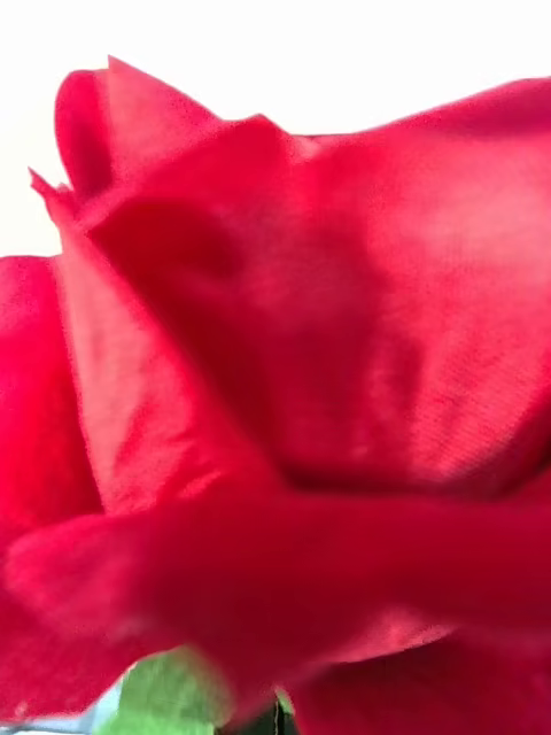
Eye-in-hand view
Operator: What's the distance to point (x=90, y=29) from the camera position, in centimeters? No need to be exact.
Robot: around 26 cm
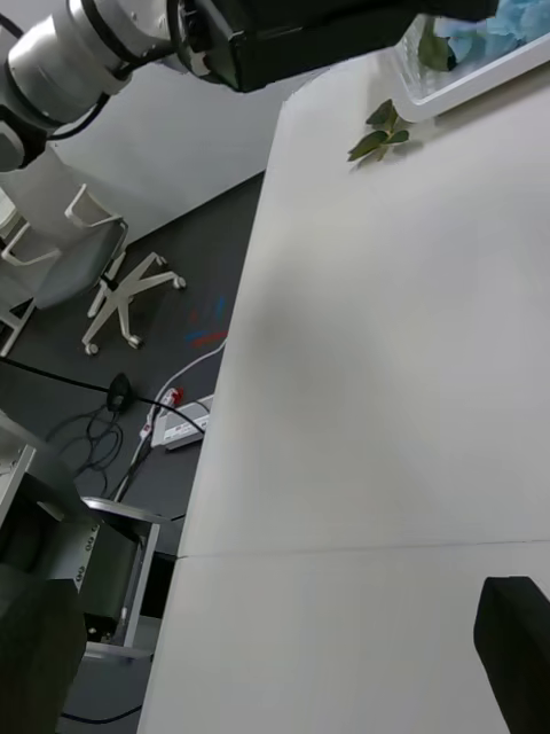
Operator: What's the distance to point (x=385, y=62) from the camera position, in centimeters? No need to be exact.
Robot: around 50 cm
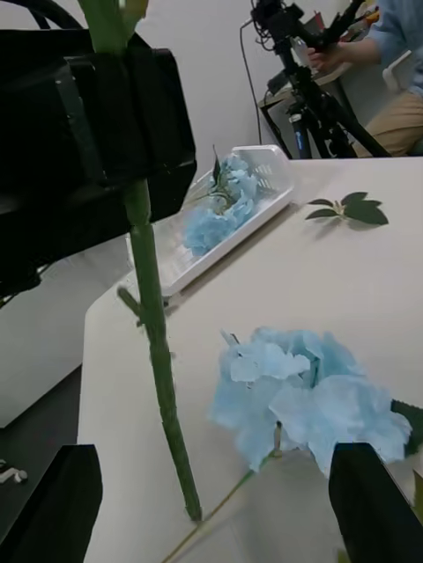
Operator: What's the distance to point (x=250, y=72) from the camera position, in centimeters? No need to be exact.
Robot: around 222 cm
